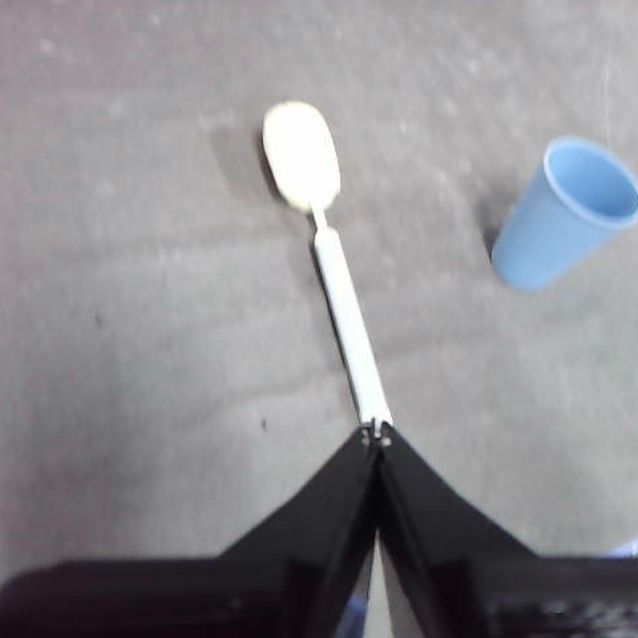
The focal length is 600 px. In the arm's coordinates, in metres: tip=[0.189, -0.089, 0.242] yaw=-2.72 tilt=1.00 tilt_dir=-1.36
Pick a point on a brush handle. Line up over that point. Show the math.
Brush handle: pixel (372, 406)
Spot straight below the gripper: (239, 620)
Gap right in the image ≈ 0.071 m
Gap up in the image ≈ 0.131 m
Image right, in the arm's axes = (cos(yaw), sin(yaw)) = (cos(-2.72), sin(-2.72)) = (-0.912, -0.409)
Image up, in the arm's axes = (-sin(yaw), cos(yaw)) = (0.409, -0.912)
Move = gap right · image right + gap up · image up = 0.071 · (-0.912, -0.409) + 0.131 · (0.409, -0.912) = (-0.011, -0.149) m
New position = tip + move = (0.189, -0.089) + (-0.011, -0.149) = (0.178, -0.238) m
Distance to move = √((-0.011)² + (-0.149)²) = 0.149 m
Lined up to begin with (within 0.02 m)? 0.149 ≥ 0.02, so no
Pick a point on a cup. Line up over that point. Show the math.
Cup: pixel (544, 226)
Spot straight below the gripper: (239, 620)
Gap right in the image ≈ 0.183 m
Gap up in the image ≈ 0.262 m
Image right, in the arm's axes = (cos(yaw), sin(yaw)) = (cos(-2.72), sin(-2.72)) = (-0.912, -0.409)
Image up, in the arm's axes = (-sin(yaw), cos(yaw)) = (0.409, -0.912)
Move = gap right · image right + gap up · image up = 0.183 · (-0.912, -0.409) + 0.262 · (0.409, -0.912) = (-0.060, -0.314) m
New position = tip + move = (0.189, -0.089) + (-0.060, -0.314) = (0.129, -0.403) m
Distance to move = √((-0.060)² + (-0.314)²) = 0.320 m
Lined up to begin with (within 0.02 m)? 0.320 ≥ 0.02, so no
